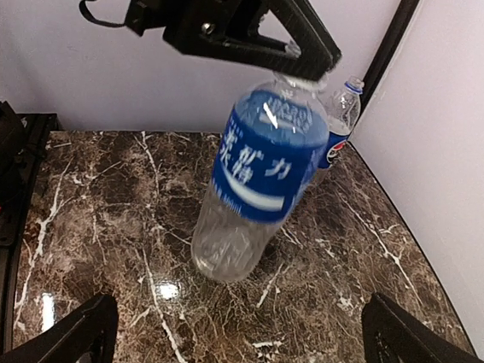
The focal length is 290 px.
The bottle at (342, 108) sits 40.8 centimeters from the gripper's fingertips.
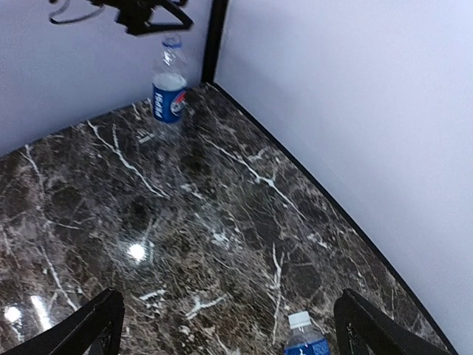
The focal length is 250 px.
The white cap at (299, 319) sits 28.0 centimeters from the gripper's fingertips.
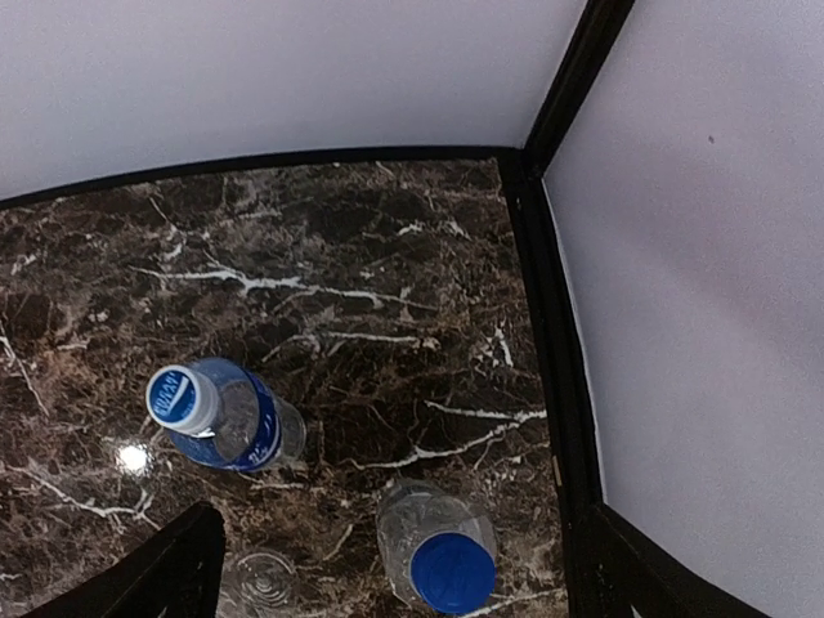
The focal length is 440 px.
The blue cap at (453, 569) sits 7.1 centimeters from the gripper's fingertips.
